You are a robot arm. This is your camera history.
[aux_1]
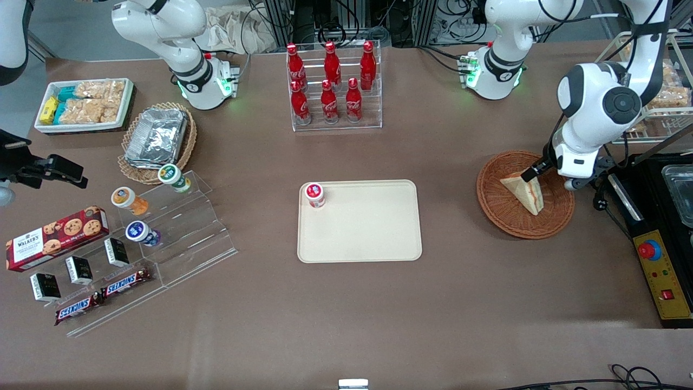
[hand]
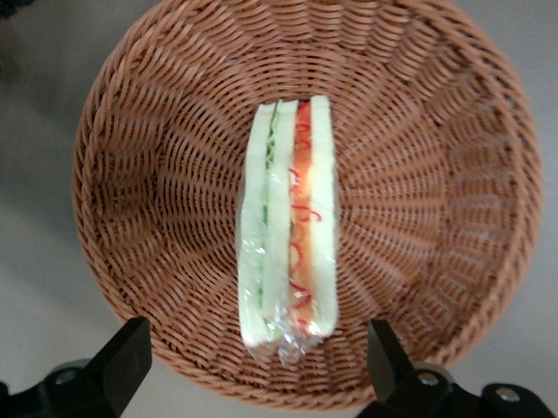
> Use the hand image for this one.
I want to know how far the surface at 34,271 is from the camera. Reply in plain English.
I'd say 0.327 meters.
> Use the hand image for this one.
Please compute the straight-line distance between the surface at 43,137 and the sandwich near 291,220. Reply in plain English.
0.227 meters
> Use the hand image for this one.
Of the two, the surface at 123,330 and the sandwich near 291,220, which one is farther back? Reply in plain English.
Probably the sandwich near 291,220.
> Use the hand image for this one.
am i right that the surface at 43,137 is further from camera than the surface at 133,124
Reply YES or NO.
YES
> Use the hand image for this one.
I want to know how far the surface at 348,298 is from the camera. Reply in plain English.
It's roughly 0.288 meters from the lens.
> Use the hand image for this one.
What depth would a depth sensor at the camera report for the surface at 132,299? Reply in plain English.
Roughly 0.276 meters from the viewpoint.
